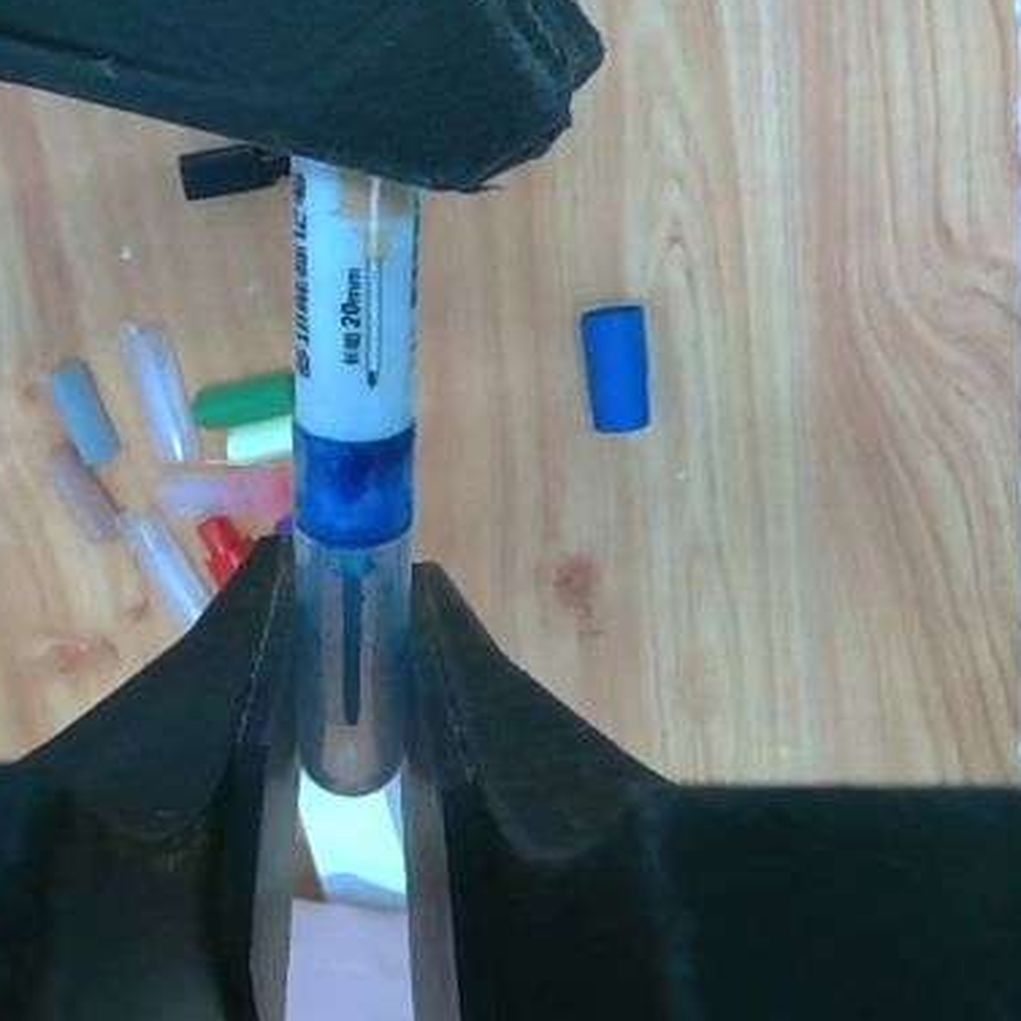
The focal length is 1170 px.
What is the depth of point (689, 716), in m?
0.335
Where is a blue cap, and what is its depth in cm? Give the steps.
Position in the image: (618, 320)
Edge pixels: (612, 307), (622, 431)
Size in the image = √((622 - 612)² + (431 - 307)²) = 124 px
Actual size ≈ 3.2 cm
Depth = focal length × actual size / size in the image = 1170 × 3.2 / 124 = 30.2 cm
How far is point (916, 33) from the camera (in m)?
0.270
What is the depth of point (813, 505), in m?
0.308
